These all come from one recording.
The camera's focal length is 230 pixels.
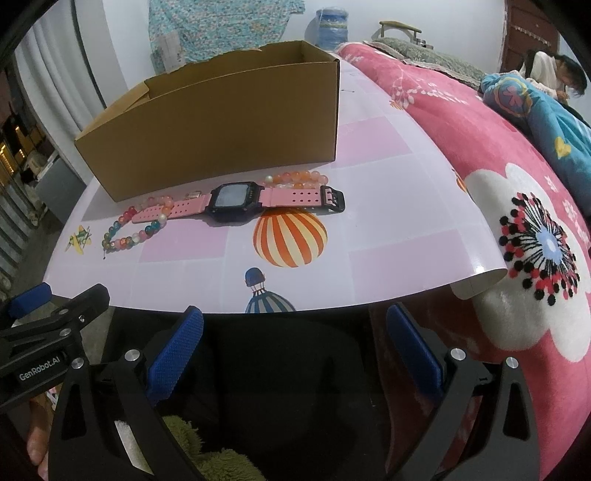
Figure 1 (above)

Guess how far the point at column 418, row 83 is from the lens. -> 324mm
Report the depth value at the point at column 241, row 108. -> 171mm
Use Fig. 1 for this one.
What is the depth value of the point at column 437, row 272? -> 140mm
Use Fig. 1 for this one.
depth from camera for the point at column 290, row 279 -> 166mm
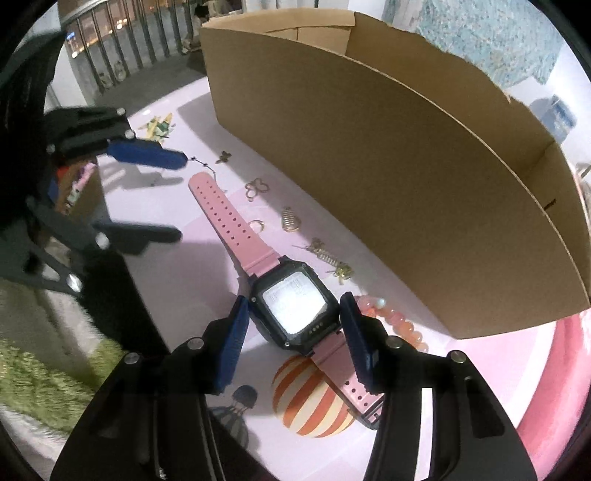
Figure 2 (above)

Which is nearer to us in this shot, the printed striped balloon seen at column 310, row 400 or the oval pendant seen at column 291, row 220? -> the printed striped balloon
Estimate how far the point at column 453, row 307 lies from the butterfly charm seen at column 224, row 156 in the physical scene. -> 227mm
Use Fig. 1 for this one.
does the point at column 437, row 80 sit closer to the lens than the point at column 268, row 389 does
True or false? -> false
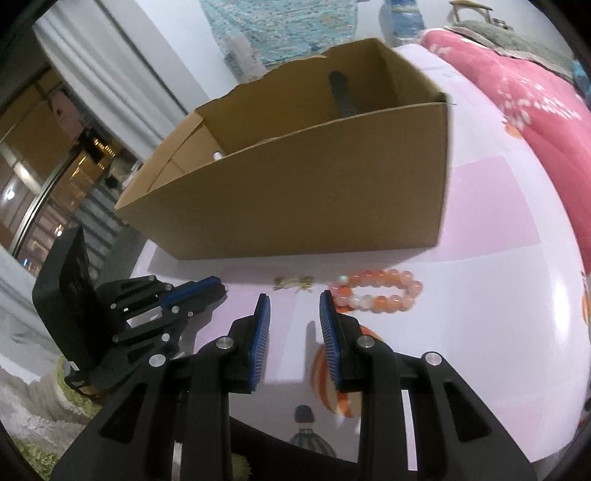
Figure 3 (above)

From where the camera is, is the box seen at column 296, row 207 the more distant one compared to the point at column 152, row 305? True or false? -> false
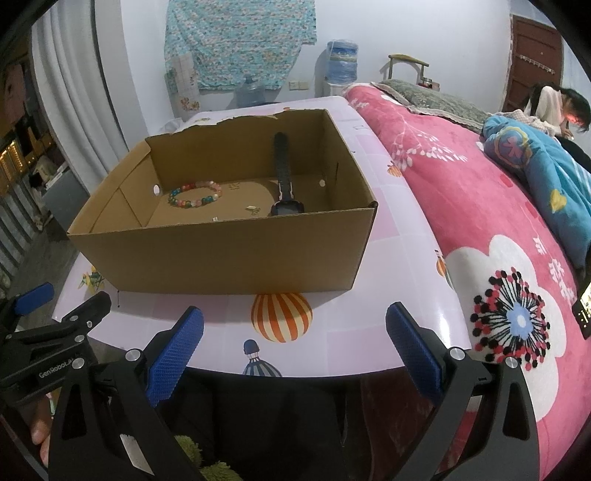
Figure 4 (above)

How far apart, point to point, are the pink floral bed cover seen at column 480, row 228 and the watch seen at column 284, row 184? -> 275mm
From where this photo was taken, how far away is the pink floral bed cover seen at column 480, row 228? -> 217mm
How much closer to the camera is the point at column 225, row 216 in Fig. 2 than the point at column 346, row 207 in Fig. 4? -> 47mm
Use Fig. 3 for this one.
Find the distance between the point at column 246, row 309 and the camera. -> 188mm
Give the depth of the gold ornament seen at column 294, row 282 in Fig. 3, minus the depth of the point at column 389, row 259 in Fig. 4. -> -49mm
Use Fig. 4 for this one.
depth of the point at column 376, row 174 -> 329mm
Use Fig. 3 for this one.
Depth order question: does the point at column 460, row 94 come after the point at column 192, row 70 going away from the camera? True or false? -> false
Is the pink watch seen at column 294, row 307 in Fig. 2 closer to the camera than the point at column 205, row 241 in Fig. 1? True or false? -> true
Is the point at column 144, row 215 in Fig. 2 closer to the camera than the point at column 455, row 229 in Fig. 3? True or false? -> false
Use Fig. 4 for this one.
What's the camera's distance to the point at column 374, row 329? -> 191mm
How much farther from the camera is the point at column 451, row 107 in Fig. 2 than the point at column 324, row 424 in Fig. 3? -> 70mm
